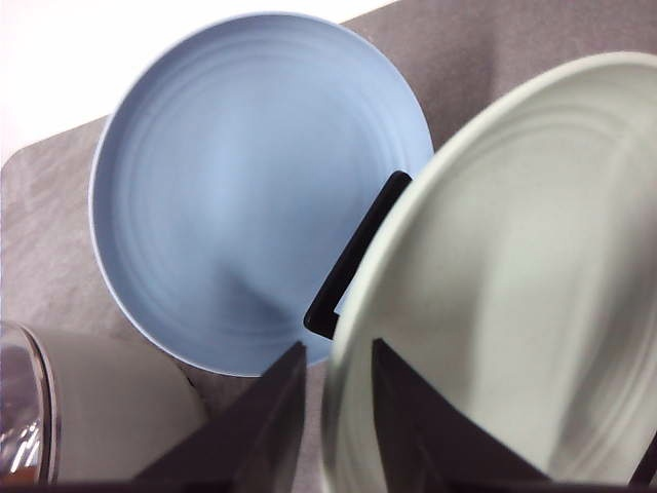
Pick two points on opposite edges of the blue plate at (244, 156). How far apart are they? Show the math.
Physical size ≈ 18.9 cm
Edge pixels: (161, 346), (330, 23)
Apparent size = √((330 − 161)² + (346 − 23)²) = 365 px
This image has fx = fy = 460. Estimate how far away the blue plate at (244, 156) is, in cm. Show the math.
Depth = focal length × physical size / apparent size = 460 × 18.9 / 365 = 23.8 cm
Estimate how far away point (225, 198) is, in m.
0.26
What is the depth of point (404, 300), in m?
0.14
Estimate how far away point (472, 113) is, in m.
0.34
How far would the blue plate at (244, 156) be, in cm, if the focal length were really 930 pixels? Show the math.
Depth = focal length × physical size / apparent size = 930 × 18.9 / 365 = 48.2 cm
